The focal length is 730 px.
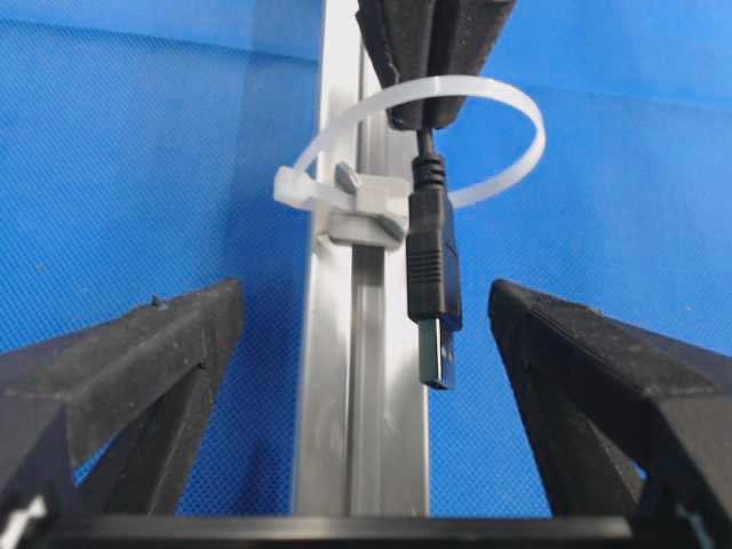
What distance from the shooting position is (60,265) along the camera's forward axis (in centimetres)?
19.4

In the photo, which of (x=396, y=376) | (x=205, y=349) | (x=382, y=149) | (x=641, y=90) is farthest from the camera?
(x=641, y=90)

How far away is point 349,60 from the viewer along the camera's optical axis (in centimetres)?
21.2

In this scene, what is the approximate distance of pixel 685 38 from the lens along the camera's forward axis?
280mm

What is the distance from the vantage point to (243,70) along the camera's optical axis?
23.8 cm

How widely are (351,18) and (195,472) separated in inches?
5.46

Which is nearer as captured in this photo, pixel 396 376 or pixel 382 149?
pixel 396 376

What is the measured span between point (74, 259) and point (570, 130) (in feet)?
0.54

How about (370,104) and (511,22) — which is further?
(511,22)

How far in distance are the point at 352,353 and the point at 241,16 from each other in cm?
13.9

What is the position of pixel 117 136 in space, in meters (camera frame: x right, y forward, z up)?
(-0.071, 0.218, 0.040)

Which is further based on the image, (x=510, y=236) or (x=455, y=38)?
(x=510, y=236)

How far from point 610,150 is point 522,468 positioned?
4.61 inches

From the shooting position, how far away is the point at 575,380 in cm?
10.9

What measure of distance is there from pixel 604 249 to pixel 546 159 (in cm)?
3.6

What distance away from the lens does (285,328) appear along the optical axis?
7.69 inches

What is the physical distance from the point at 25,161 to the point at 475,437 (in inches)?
5.81

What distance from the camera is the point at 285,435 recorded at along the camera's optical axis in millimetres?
181

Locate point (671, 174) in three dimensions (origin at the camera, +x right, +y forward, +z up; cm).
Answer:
(10.7, 24.4, 3.2)

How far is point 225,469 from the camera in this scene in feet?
0.57

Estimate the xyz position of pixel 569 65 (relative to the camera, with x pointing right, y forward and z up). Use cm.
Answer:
(7.8, 26.2, 7.4)

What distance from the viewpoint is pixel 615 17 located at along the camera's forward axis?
27.9 cm

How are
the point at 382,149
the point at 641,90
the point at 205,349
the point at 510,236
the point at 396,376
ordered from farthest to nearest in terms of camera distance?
the point at 641,90 → the point at 510,236 → the point at 382,149 → the point at 396,376 → the point at 205,349
